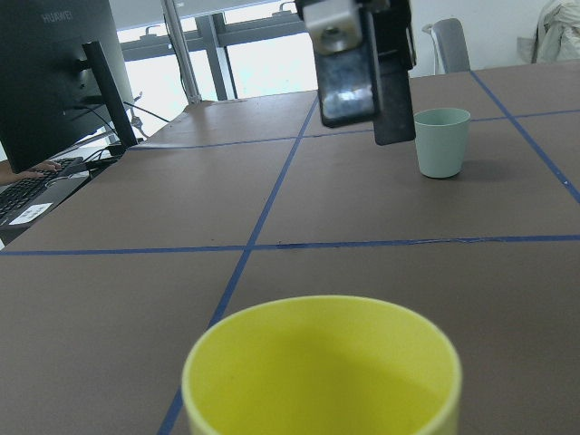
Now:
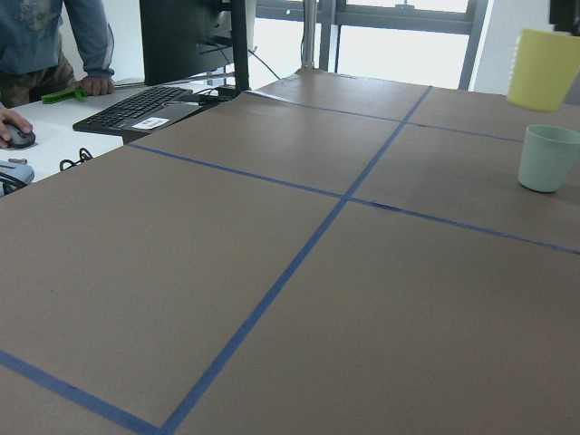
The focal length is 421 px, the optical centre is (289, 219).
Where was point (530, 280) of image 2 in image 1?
[452, 290]
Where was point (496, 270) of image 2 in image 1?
[416, 289]
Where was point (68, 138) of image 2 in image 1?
out of view
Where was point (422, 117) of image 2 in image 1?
[317, 126]
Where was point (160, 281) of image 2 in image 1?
out of view
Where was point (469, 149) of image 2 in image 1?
[368, 150]
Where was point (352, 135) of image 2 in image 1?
[249, 167]
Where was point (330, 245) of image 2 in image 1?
hidden
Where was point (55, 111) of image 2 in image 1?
out of view
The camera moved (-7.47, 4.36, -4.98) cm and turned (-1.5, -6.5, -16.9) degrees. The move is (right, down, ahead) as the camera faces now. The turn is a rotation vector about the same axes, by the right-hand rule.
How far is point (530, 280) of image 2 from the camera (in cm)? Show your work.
Match in image 1: (452, 290)
Lens distortion: small
With the camera's turn undone = (452, 290) rotated by (1.5, 6.5, 16.9) degrees = (480, 335)
Shift in y = 335 - 280 = 55 px
Pixels from centre = 335 - 219 = 116 px
Depth = (focal length * move down - pixels from centre * move ahead) / shift = (421 * 4.36 - 116 * (-4.98)) / 55 = (1835.56 - (-577.68)) / 55 = 2413.24 / 55 = 43.9 cm
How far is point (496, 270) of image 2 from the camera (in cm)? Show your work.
Match in image 1: (416, 289)
Lens distortion: small
With the camera's turn undone = (416, 289) rotated by (1.5, 6.5, 16.9) degrees = (443, 322)
Shift in x = 443 - 496 = -53 px
Pixels from centre = 443 - 289 = 154 px
Depth = (focal length * move right - pixels from centre * move ahead) / shift = (421 * (-7.47) - 154 * (-4.98)) / (-53) = (-3144.87 - (-766.92)) / (-53) = -2377.95 / (-53) = 44.9 cm
